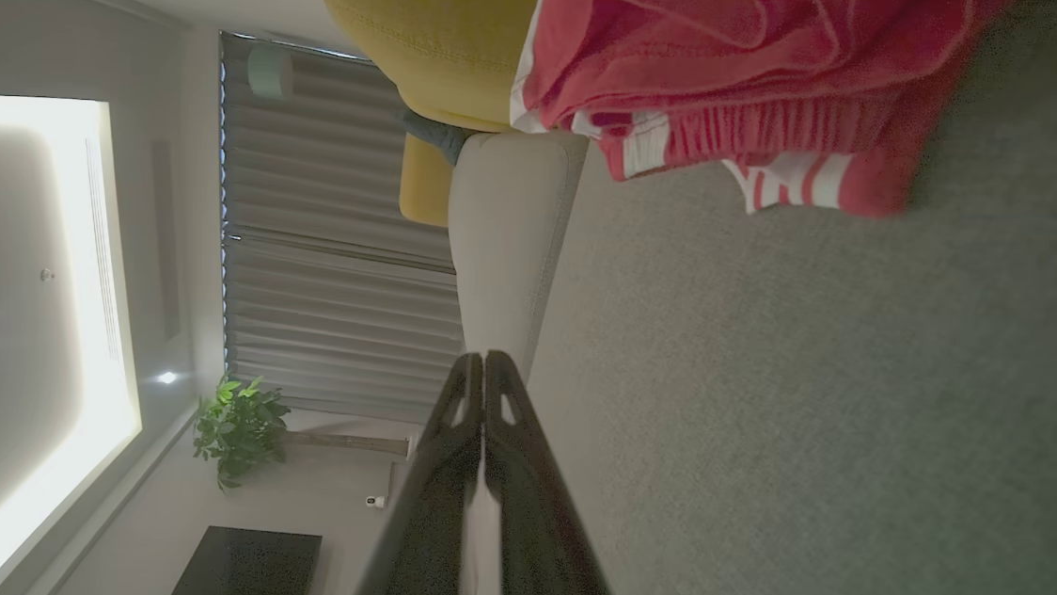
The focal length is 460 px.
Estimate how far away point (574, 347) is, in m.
0.340
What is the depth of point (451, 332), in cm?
419.2
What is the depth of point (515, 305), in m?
0.704
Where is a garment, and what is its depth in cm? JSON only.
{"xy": [752, 58], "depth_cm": 11.4}
